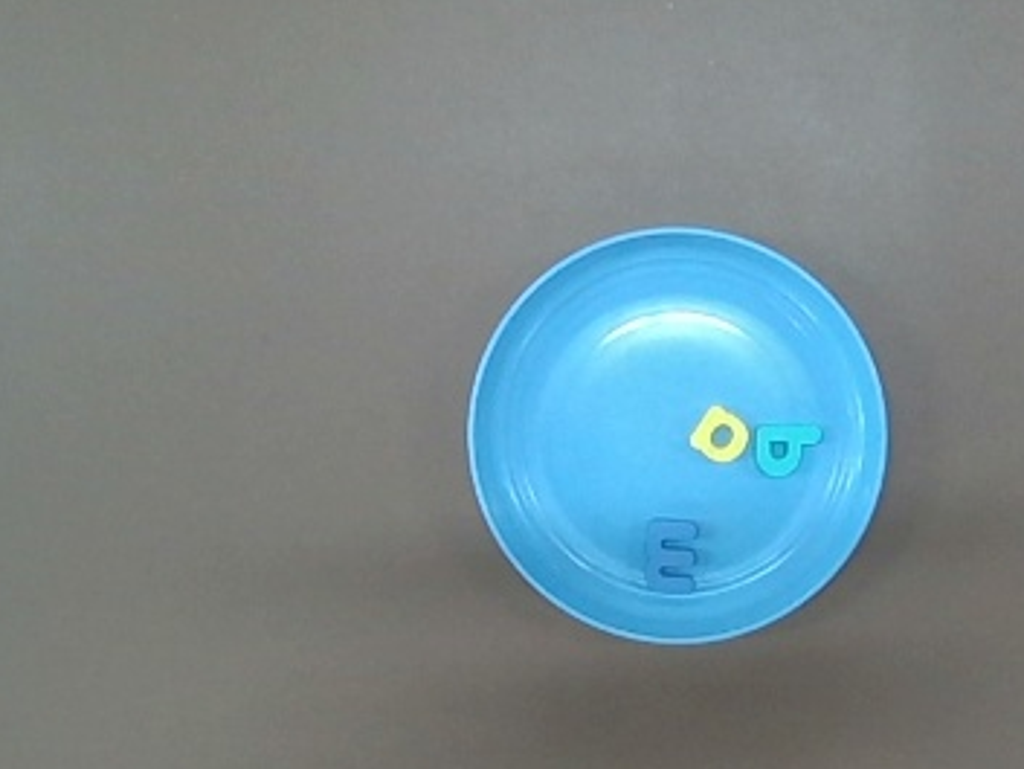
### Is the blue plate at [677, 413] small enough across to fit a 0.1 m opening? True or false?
False

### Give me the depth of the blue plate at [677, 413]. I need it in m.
Around 0.548 m

